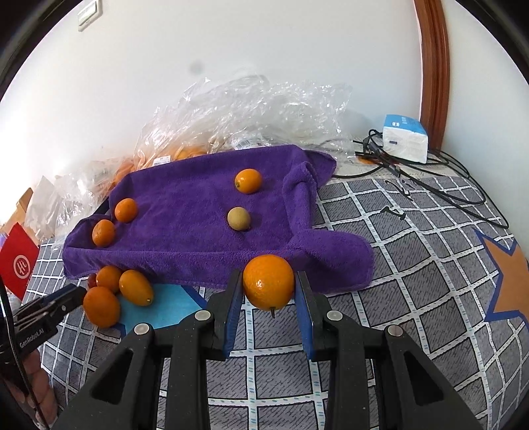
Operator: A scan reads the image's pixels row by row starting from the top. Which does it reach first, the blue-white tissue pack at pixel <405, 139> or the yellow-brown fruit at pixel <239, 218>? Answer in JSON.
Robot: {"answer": "the blue-white tissue pack"}
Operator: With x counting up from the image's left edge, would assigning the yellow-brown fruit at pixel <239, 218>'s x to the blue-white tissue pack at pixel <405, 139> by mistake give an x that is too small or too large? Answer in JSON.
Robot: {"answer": "too small"}
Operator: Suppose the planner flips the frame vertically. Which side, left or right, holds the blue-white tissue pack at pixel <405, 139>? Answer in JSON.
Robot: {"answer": "right"}
